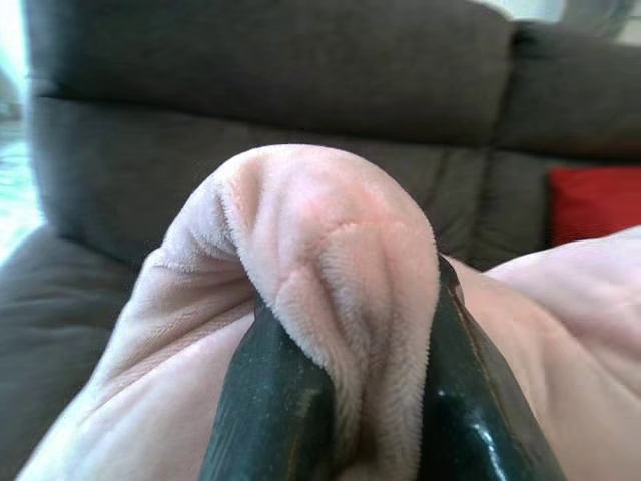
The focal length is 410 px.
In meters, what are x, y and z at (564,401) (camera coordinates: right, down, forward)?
(0.058, 0.040, 0.098)

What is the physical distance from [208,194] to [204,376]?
4.3cm

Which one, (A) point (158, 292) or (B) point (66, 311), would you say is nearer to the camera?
(A) point (158, 292)

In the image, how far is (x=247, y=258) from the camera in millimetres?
67

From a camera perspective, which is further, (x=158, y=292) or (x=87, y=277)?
(x=87, y=277)

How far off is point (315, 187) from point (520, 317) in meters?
0.080

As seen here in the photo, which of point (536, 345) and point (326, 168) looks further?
point (536, 345)

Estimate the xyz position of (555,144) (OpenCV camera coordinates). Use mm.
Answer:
(456, -182, 801)

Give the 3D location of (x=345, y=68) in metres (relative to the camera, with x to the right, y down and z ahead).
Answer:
(0.026, -0.228, 0.550)

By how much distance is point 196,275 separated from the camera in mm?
99

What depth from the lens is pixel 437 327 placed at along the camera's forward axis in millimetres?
61

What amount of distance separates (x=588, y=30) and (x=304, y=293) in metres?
1.007

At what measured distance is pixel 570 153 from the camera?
815mm

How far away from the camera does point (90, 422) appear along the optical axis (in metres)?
0.087

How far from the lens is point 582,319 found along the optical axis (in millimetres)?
121

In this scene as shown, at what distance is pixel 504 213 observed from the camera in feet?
2.594

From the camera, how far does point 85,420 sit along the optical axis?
0.088m

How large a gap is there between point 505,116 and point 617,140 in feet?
0.830

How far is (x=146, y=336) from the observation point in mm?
99

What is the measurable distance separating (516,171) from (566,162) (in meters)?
0.115

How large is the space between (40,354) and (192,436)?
393 mm

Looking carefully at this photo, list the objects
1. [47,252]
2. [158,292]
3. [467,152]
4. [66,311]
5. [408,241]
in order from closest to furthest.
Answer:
[408,241] < [158,292] < [66,311] < [47,252] < [467,152]

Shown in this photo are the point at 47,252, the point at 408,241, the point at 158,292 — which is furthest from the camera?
the point at 47,252
